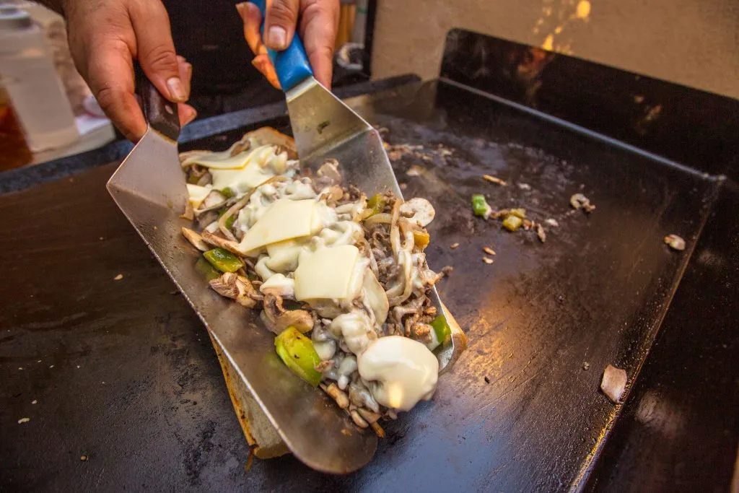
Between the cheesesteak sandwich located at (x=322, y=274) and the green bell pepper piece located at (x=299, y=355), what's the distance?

approximately 0.046m

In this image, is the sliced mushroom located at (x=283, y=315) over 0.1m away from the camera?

yep

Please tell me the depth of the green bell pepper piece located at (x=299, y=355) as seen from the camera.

approximately 0.269m

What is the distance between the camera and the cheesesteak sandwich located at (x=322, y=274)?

approximately 0.283m

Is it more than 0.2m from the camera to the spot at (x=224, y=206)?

yep

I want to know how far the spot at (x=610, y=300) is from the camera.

approximately 0.371m

